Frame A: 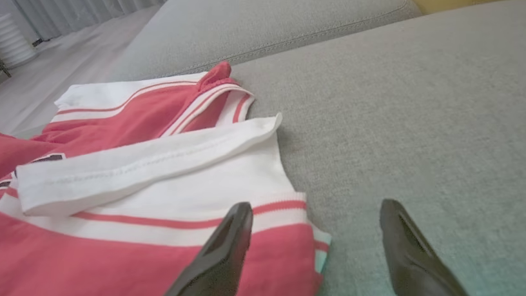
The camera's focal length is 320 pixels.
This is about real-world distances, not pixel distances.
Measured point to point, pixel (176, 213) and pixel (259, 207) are 0.042 m apart.
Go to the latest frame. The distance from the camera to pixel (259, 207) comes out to 0.129 m.
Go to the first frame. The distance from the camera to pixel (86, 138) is 0.245 m.
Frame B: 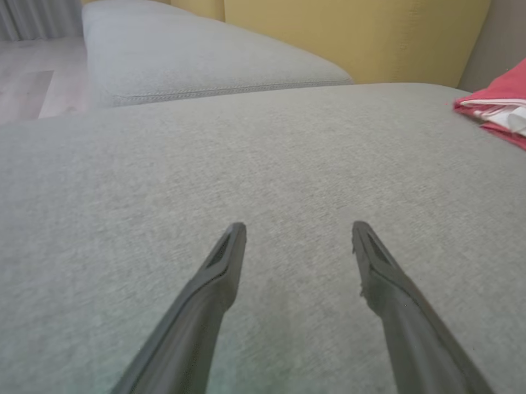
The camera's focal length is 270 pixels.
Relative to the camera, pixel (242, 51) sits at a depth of 0.613 m.
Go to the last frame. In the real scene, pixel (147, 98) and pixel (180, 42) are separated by 0.276 m, point to point.
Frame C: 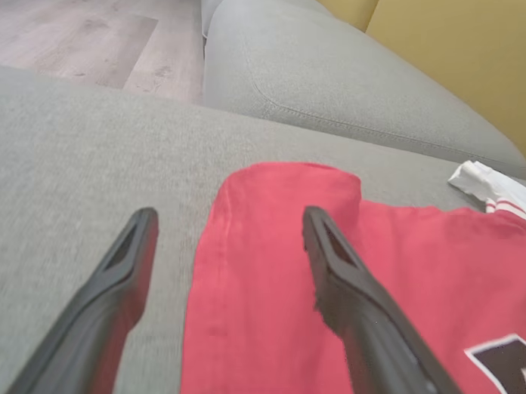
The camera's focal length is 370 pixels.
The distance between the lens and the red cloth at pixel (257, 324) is 0.156 m.
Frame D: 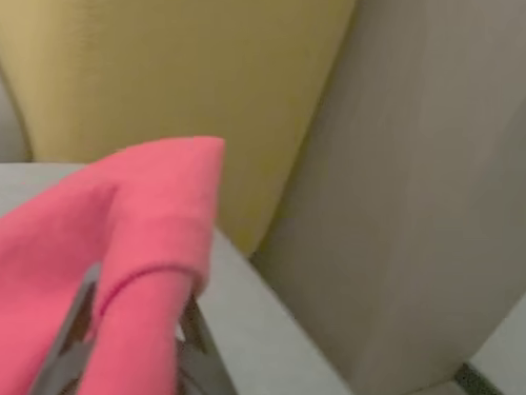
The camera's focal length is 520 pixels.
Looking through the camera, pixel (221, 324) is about 0.285 m away.
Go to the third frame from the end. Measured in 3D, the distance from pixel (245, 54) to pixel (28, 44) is 2.923 m.
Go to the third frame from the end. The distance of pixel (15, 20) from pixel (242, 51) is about 3.212 m.
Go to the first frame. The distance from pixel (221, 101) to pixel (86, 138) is 0.099 m.
